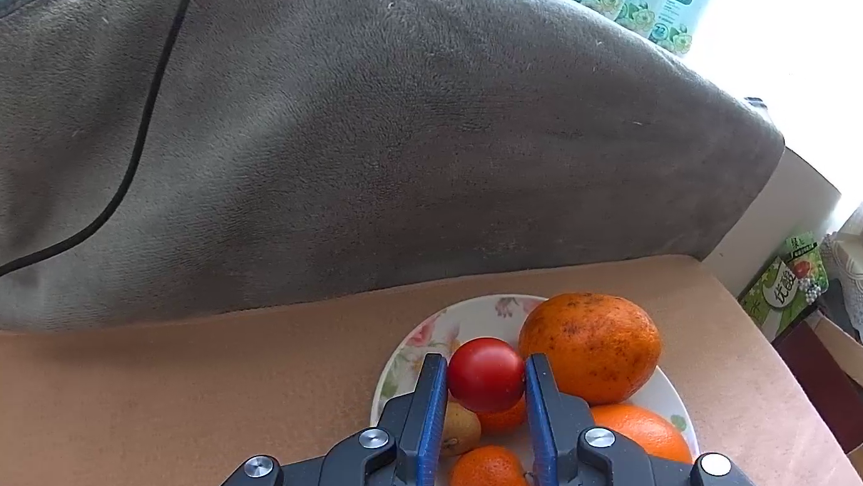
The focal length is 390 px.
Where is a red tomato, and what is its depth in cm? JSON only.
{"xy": [485, 368], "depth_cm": 11.6}
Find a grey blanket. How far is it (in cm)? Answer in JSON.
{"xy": [370, 114], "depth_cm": 13.1}
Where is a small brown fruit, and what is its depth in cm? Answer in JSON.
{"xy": [460, 436], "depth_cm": 15.0}
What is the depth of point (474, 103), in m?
0.152
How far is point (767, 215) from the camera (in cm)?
47.7
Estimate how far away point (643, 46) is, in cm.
18.0
